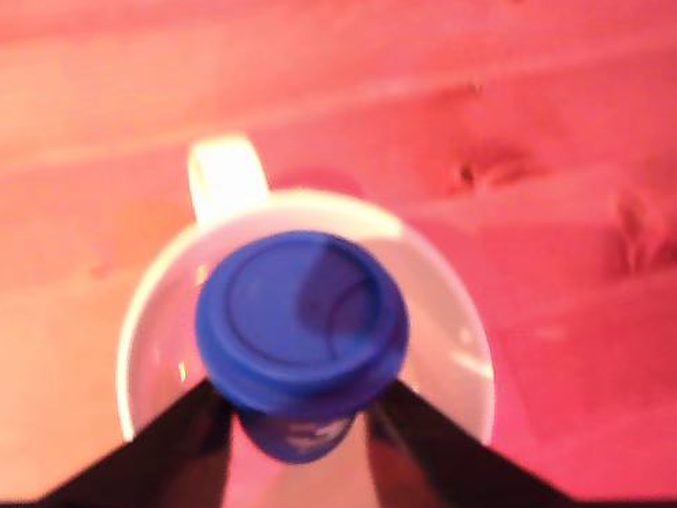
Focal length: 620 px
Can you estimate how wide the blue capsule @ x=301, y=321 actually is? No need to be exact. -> About 3 centimetres, judging by the image.
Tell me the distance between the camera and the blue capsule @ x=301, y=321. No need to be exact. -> 10 centimetres from the camera.
